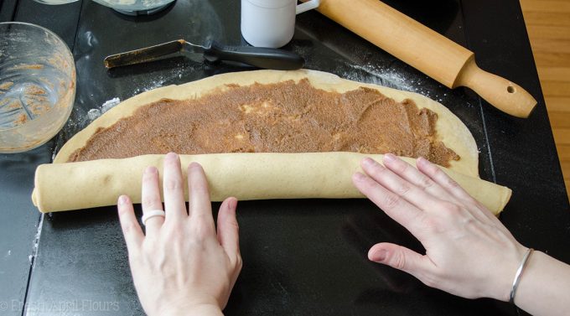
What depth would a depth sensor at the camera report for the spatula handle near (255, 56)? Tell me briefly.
Around 0.97 m.
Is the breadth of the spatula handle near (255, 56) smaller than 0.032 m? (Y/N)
Y
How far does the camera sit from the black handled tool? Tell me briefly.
0.99 m from the camera.
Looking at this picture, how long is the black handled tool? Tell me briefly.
Roughly 0.23 m at its longest.
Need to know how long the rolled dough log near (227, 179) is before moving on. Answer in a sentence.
It's 0.50 m long.
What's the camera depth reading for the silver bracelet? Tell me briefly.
Depth: 0.80 m.
